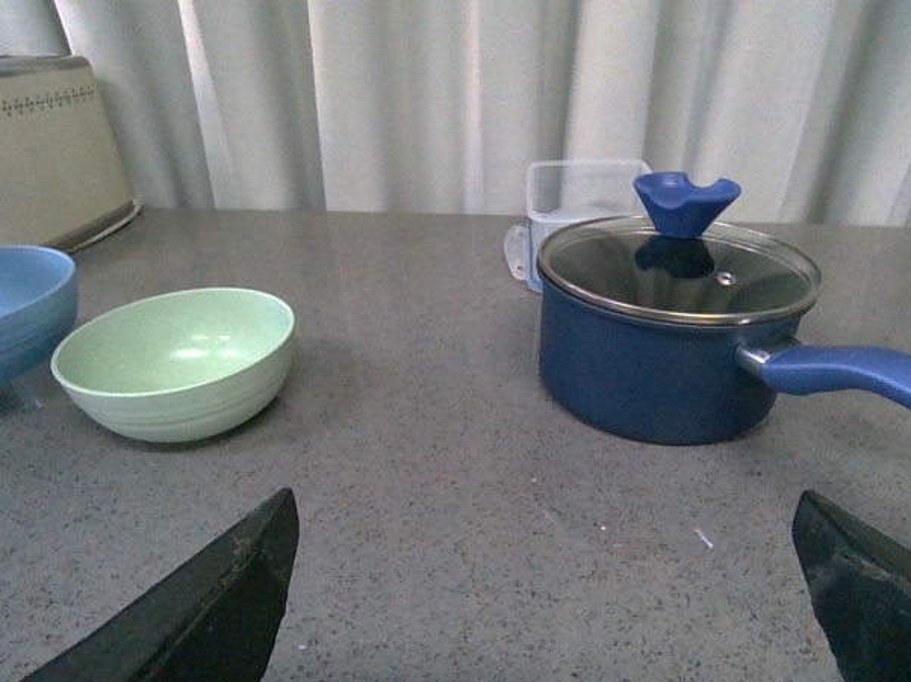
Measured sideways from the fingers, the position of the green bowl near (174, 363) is 22.3 centimetres left.
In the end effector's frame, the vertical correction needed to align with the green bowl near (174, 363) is 13.3 centimetres down.
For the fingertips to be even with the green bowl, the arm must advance 28.4 centimetres.
